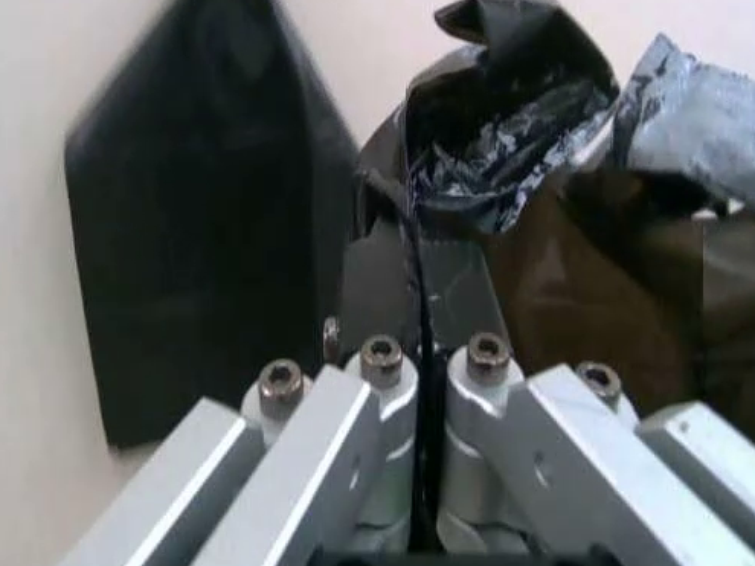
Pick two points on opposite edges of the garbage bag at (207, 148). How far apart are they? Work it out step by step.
Real span ≈ 25.0 cm
Opposite edges: (66, 170), (345, 128)
Span in the image = √((345 − 66)² + (170 − 128)²) = 282 px
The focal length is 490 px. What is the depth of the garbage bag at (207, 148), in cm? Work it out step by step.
Distance from the camera = focal length × real span ÷ span in the image = 490 × 25.0 ÷ 282 = 43.4 cm
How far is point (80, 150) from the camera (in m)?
0.40
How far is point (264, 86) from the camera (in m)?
0.45
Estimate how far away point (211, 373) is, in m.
0.49
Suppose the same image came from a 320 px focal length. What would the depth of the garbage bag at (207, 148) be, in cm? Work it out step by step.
Distance from the camera = focal length × real span ÷ span in the image = 320 × 25.0 ÷ 282 = 28.4 cm
